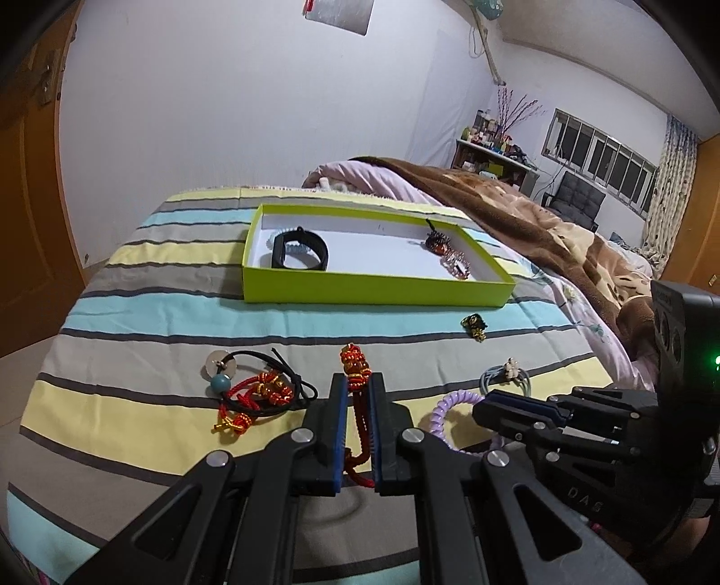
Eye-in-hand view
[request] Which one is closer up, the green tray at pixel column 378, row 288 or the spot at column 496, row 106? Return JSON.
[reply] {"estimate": "green tray at pixel column 378, row 288"}
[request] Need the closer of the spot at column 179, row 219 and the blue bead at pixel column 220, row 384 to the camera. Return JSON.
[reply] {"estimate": "blue bead at pixel column 220, row 384"}
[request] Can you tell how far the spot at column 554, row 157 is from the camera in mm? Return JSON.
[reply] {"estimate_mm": 1760}
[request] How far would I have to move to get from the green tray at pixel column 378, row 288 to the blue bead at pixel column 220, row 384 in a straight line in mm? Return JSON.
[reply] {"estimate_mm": 146}
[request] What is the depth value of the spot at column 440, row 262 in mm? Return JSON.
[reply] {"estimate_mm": 334}
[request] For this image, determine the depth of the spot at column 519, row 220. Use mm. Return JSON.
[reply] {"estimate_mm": 682}
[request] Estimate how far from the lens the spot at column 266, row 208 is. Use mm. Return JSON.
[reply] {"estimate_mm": 310}
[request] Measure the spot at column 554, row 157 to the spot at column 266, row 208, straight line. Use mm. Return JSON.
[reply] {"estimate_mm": 2727}
